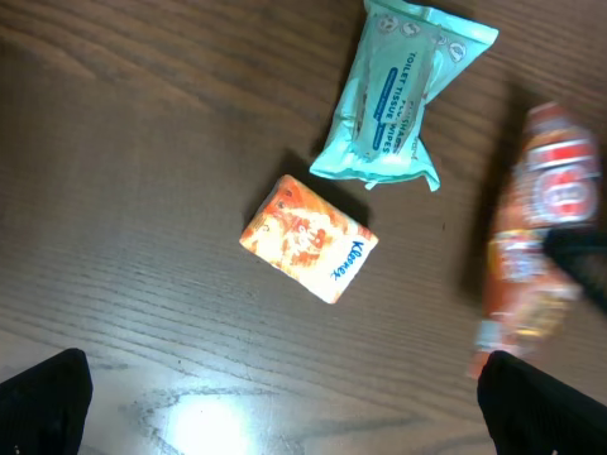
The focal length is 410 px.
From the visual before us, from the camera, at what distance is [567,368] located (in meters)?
0.333

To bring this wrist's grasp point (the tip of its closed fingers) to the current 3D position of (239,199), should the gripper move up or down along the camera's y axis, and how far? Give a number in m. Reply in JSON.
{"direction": "up", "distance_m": 0.053}

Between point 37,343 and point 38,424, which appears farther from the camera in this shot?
point 37,343

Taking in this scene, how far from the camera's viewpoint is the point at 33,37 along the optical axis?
0.814ft

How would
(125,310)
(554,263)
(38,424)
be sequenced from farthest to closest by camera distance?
(125,310), (554,263), (38,424)

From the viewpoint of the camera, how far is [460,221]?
30.6cm

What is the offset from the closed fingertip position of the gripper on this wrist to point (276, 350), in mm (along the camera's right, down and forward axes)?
(-14, 54, 197)

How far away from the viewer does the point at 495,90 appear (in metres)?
0.302

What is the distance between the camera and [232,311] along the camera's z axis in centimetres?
28.5

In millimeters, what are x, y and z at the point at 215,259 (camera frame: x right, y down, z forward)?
(-60, 22, 279)

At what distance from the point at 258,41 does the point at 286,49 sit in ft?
0.063

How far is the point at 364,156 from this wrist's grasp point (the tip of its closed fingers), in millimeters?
181

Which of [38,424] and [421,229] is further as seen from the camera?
[421,229]

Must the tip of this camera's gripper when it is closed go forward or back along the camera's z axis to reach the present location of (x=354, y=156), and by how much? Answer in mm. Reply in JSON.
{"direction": "forward", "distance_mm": 163}

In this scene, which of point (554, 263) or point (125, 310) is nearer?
point (554, 263)

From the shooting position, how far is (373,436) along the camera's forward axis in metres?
0.311

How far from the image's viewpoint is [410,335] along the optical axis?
30.8 centimetres

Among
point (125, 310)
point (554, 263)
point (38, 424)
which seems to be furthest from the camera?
point (125, 310)

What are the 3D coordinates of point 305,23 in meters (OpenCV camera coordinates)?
(0.001, -0.137, 0.275)

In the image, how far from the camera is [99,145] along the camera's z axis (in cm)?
26.0

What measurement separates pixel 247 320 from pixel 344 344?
0.073 meters

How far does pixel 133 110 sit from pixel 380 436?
0.961ft

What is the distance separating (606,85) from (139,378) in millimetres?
402

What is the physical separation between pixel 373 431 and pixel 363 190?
7.14 inches

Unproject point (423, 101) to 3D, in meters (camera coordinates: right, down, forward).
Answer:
(0.071, -0.075, 0.247)

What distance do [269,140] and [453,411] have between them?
24.7 cm

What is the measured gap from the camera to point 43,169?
25.6cm
